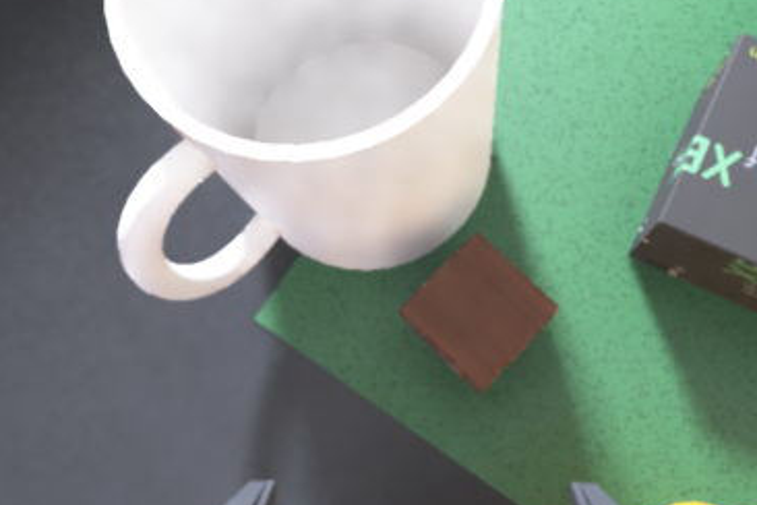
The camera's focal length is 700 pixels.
Is the gripper pointing at the block at 478,313 tightly enough, meaning within 2 centimeters? Return a boolean.
False
How far should the end effector advance along its axis to be level with the mug at 311,36? Report lengths in cm.
11.9 centimeters.
can u tell if the mug at 311,36 is left or right of gripper
Left.
Work out whether, in its camera frame, the gripper shifts up or down to point straight at the mug at 311,36.
Up.
